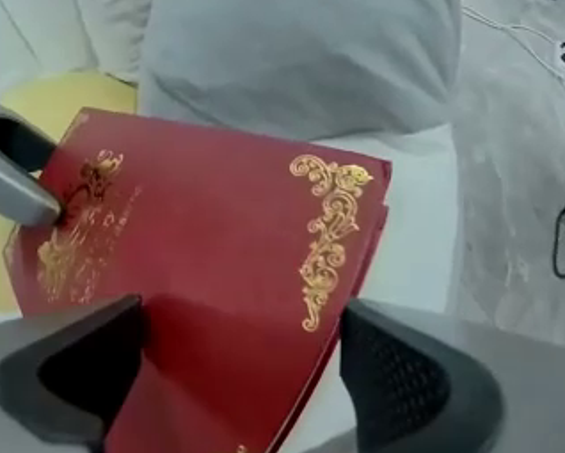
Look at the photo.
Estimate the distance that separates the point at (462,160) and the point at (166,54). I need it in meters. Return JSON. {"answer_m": 0.608}
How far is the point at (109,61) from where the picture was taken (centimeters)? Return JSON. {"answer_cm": 26.0}
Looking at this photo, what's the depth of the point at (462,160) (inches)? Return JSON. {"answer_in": 21.0}
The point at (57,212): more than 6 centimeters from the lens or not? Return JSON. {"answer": true}
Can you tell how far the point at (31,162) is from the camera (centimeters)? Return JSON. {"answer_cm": 16.6}
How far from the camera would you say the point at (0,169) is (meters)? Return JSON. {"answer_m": 0.102}
